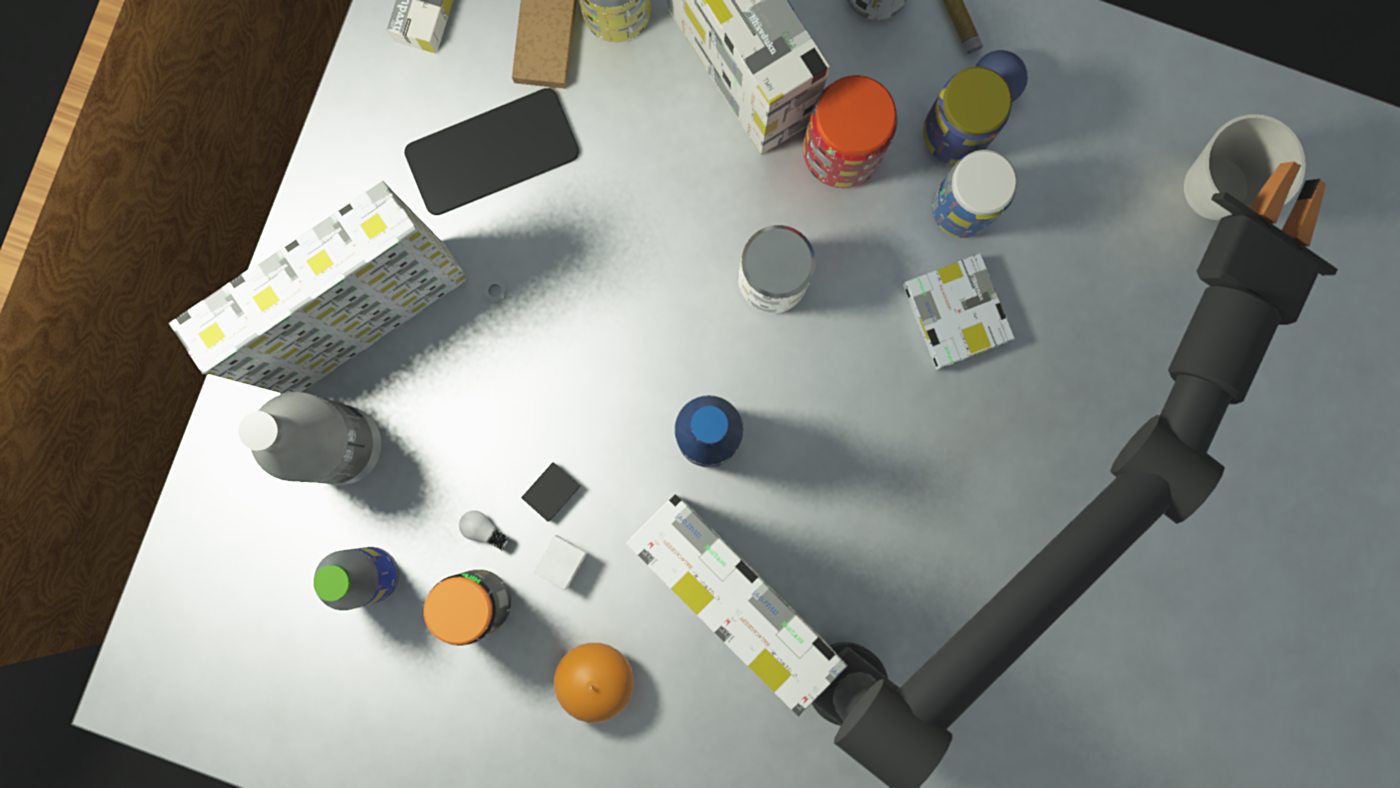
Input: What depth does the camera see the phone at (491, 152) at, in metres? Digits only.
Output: 1.60
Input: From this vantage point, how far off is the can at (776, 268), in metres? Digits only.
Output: 1.47
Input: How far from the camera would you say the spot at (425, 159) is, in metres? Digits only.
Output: 1.60
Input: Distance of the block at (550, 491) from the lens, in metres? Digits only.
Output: 1.56
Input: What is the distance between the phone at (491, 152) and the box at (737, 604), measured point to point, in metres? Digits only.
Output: 0.55
